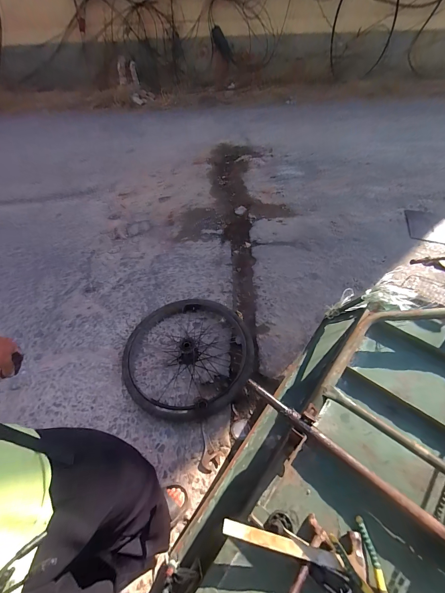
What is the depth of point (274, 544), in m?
0.622
